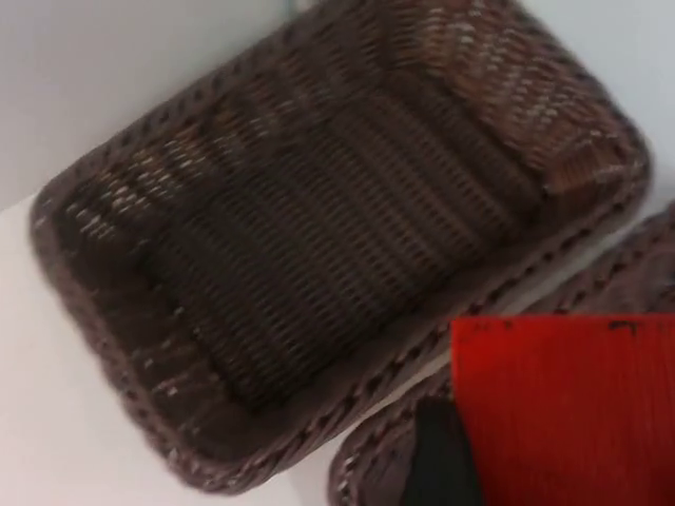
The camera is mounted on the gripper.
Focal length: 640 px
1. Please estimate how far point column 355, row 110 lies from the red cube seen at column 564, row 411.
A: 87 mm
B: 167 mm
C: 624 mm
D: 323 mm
D
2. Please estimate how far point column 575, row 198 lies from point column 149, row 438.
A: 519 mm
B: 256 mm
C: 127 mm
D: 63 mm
B
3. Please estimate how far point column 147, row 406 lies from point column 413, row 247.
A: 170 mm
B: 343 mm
A
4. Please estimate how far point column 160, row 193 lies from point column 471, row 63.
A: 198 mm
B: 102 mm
A
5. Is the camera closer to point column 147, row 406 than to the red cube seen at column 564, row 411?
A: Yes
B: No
B
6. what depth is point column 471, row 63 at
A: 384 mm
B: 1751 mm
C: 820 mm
A
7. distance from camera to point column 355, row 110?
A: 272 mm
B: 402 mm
B
